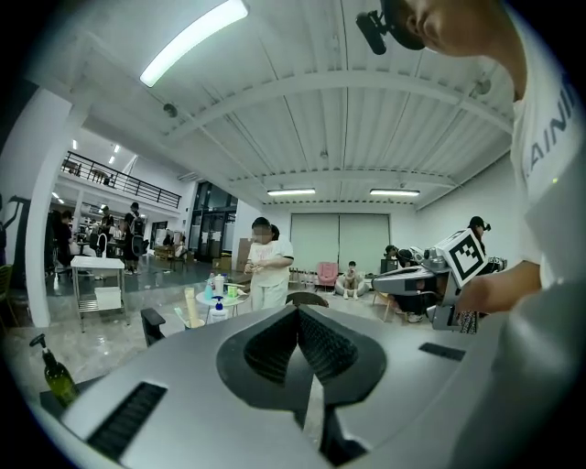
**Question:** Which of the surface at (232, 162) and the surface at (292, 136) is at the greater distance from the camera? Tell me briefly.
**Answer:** The surface at (232, 162), by depth.

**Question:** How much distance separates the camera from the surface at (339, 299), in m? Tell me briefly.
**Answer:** 3.22 meters from the camera.

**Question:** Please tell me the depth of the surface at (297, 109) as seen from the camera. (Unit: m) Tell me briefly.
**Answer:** 1.37 meters or so.

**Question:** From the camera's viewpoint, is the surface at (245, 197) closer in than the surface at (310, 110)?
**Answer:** no

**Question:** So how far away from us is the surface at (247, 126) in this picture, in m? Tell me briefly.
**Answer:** 1.65 meters, roughly.

